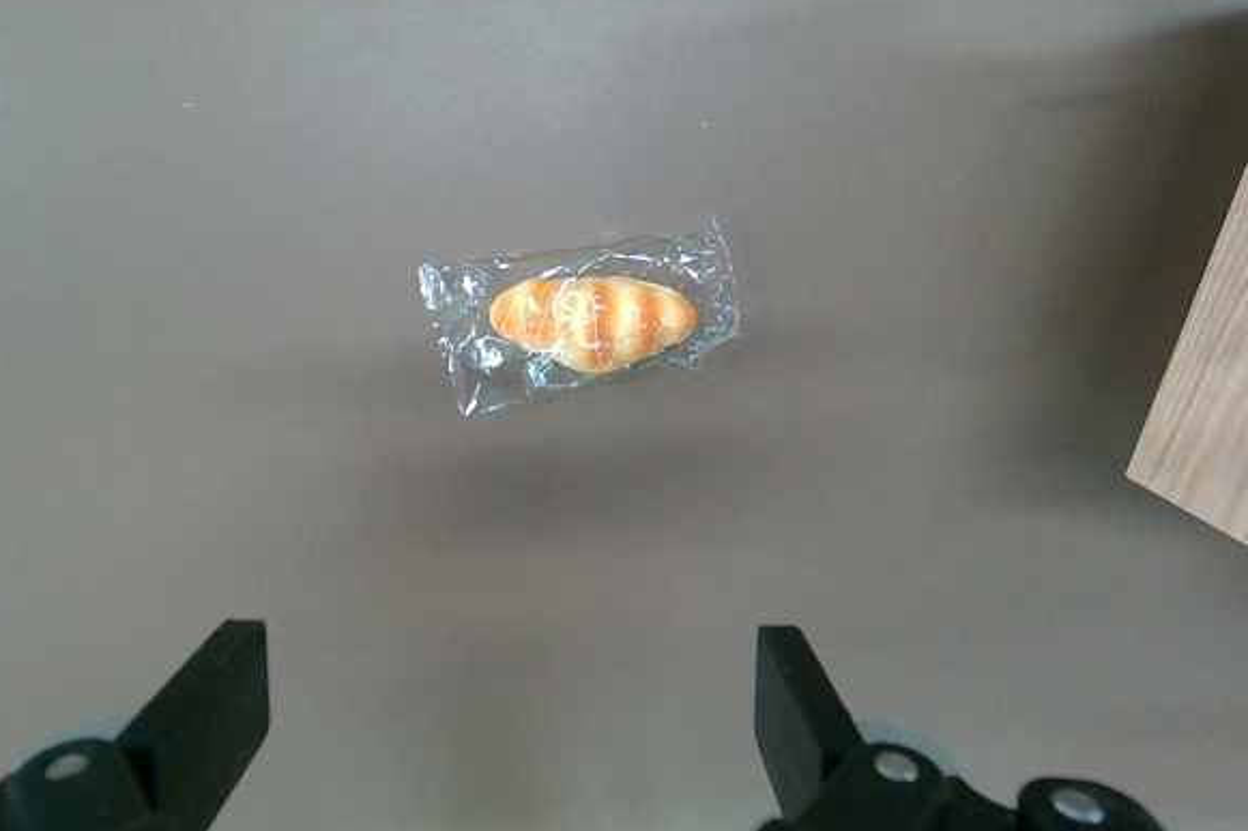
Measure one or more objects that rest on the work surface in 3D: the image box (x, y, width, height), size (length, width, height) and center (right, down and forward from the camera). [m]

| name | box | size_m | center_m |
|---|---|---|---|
| plastic wrapped bread | [419, 221, 322, 193] | [0.200, 0.100, 0.042] | [-0.024, -0.061, 0.534] |

